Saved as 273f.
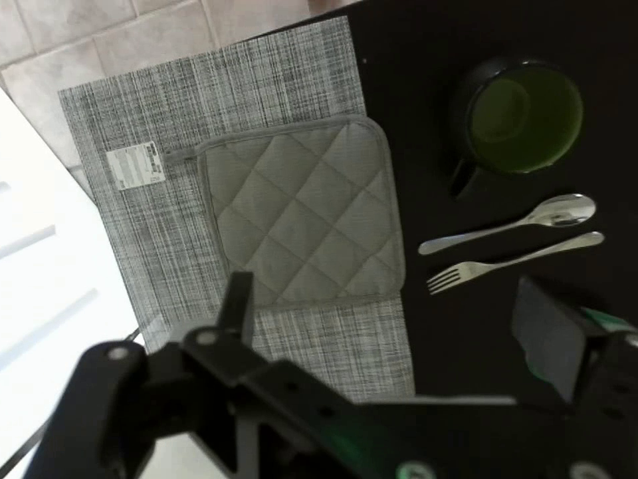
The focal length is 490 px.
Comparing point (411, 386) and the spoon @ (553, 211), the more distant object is point (411, 386).
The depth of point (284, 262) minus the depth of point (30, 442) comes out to -256 mm.
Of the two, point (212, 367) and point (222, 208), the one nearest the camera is point (212, 367).
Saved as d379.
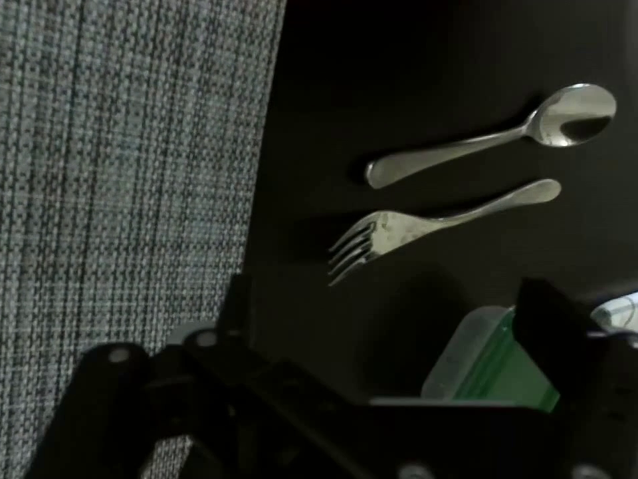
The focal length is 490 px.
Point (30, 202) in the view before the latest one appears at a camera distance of 1132 mm.
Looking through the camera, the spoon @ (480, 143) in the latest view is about 250 mm away.
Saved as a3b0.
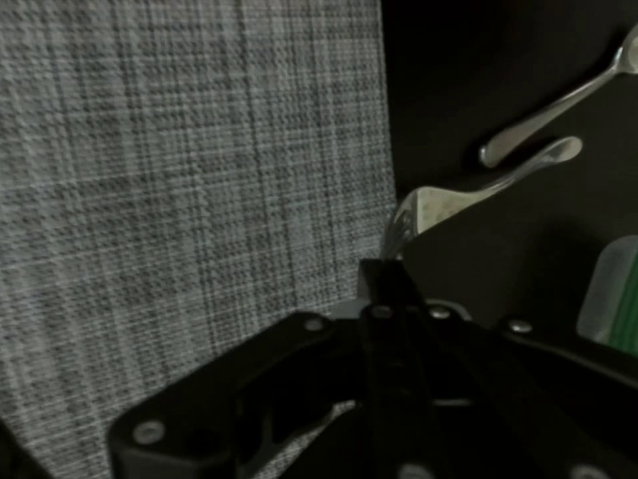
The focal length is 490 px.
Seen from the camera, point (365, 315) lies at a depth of 127 mm.
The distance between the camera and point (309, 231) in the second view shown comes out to 204 mm.
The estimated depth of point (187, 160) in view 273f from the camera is 530 mm.
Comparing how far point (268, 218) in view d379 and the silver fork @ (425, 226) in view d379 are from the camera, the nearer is point (268, 218) in view d379.
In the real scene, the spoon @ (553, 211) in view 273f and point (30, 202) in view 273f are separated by 1122 mm, point to point.
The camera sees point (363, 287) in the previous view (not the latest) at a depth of 232 mm.
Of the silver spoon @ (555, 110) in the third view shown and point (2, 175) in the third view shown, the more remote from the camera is the silver spoon @ (555, 110) in the third view shown.
